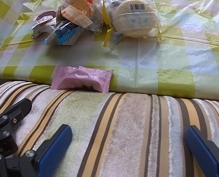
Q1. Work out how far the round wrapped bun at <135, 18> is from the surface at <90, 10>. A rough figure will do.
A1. Around 0.07 metres.

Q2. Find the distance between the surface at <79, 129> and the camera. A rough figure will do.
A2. Looks like 0.12 metres.

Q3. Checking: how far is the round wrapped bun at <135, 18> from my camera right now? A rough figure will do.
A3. 0.18 metres or so.

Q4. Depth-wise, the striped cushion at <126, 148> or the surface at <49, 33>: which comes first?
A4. That's the striped cushion at <126, 148>.

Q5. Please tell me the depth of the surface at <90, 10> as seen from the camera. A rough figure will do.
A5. Roughly 0.18 metres.

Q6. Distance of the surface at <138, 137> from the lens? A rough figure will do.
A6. Maybe 0.10 metres.

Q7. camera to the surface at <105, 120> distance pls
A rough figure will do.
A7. Roughly 0.12 metres from the viewpoint.

